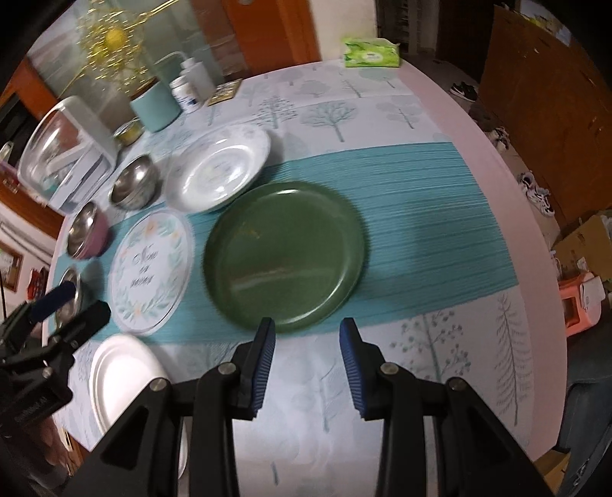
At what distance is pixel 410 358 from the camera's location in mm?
195

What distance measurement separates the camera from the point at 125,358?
0.800 feet

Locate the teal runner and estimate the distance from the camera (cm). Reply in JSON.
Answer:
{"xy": [440, 237], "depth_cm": 23.0}

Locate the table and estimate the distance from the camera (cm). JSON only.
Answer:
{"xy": [440, 126], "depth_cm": 28.8}

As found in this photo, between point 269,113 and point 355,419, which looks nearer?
point 355,419

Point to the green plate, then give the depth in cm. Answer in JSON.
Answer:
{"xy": [283, 252], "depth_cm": 25.1}

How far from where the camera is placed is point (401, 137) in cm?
28.9

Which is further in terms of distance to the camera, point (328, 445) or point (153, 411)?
point (328, 445)

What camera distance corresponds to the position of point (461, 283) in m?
0.208

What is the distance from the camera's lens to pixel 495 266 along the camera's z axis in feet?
0.671

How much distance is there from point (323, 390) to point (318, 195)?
204 mm

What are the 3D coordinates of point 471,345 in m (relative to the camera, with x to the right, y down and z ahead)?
(0.167, 0.084, 0.185)

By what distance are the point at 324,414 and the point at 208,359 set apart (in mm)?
137

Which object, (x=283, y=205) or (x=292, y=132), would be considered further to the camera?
(x=292, y=132)

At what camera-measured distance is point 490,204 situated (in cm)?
23.0

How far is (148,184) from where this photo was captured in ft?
0.997

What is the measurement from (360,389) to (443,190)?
0.889 ft

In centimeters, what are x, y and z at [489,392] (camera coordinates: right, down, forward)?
(19.1, 13.5, 16.1)

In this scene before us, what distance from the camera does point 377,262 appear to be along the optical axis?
0.234 m

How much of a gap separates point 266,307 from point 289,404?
0.102 meters
